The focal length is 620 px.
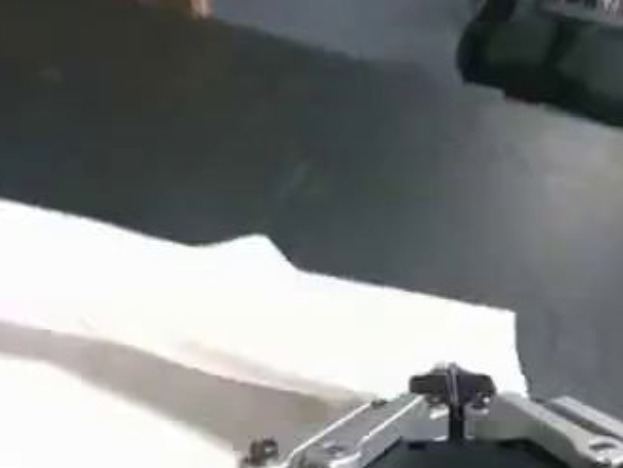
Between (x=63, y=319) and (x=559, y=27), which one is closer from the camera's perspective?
(x=63, y=319)

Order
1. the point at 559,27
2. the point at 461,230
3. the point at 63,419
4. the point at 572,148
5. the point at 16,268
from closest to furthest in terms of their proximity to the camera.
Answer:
1. the point at 63,419
2. the point at 16,268
3. the point at 461,230
4. the point at 572,148
5. the point at 559,27

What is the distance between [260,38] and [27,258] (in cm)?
35.0

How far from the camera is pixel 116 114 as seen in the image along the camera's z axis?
1.588ft

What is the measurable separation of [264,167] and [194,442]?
8.53 inches

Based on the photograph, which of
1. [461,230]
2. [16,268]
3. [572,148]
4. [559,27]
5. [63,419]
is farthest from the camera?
[559,27]

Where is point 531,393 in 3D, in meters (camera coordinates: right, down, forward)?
(0.112, 0.082, 0.303)

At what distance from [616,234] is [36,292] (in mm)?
359

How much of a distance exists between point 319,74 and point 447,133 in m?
0.137

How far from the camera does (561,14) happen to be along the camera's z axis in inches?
51.82

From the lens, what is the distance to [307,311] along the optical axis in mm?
321

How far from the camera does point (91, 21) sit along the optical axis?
60.9 centimetres

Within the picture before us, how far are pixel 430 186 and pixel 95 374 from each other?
0.251 meters

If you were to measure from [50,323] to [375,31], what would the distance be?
2.820m

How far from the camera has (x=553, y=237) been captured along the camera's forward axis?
1.326 feet

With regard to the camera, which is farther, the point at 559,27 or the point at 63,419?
the point at 559,27

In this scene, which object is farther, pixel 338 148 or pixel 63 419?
pixel 338 148

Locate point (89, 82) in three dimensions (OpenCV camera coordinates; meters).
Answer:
(-0.170, -0.119, 0.519)

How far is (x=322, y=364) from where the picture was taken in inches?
11.59

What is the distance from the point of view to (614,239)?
406 mm

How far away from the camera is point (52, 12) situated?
0.617 metres

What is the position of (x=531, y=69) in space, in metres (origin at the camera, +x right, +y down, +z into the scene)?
(0.543, -0.408, 1.457)

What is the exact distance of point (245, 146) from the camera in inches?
18.23
